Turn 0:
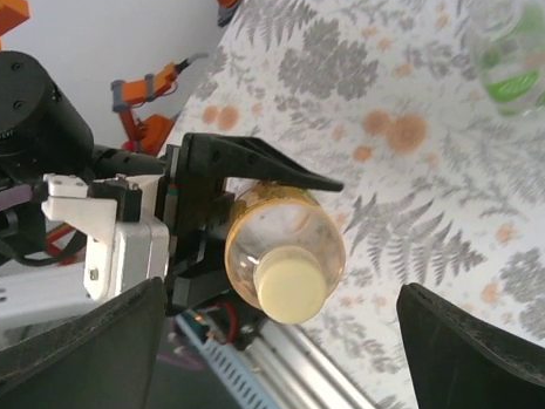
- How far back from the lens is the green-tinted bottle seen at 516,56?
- ~349 millimeters
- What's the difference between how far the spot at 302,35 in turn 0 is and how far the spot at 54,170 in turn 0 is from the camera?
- ~360 millimeters
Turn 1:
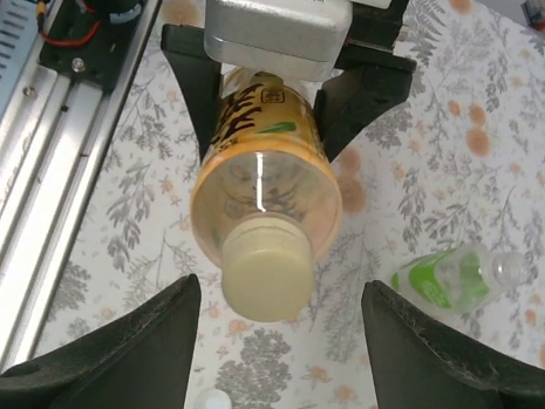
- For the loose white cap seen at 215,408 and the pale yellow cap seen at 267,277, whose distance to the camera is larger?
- the loose white cap
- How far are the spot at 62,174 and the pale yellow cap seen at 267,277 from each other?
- ~347 millimeters
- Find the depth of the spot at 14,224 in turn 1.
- ~404 millimeters
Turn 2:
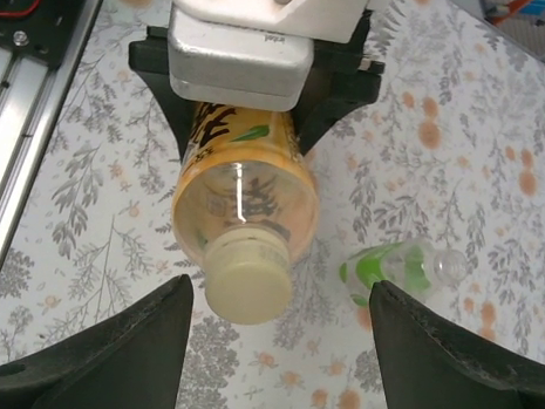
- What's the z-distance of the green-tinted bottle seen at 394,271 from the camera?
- ~428 millimeters
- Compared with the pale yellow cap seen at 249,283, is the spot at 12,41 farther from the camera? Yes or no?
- yes
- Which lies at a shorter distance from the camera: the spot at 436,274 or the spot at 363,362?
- the spot at 436,274
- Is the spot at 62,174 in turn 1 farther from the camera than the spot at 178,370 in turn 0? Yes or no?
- no
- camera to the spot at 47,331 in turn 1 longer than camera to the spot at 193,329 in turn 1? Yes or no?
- yes
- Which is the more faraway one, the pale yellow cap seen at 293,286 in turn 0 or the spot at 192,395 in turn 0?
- the spot at 192,395 in turn 0
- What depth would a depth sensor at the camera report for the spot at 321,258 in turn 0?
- ~227 millimeters
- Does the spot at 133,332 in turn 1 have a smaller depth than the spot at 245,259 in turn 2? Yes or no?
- yes
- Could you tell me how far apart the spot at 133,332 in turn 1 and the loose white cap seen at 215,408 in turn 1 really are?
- ~351 millimeters
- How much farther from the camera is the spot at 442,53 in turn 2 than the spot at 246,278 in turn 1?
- 533 millimeters
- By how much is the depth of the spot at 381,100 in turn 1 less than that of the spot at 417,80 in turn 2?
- 444 millimeters
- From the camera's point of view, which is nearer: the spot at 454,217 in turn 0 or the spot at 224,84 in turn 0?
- the spot at 454,217 in turn 0
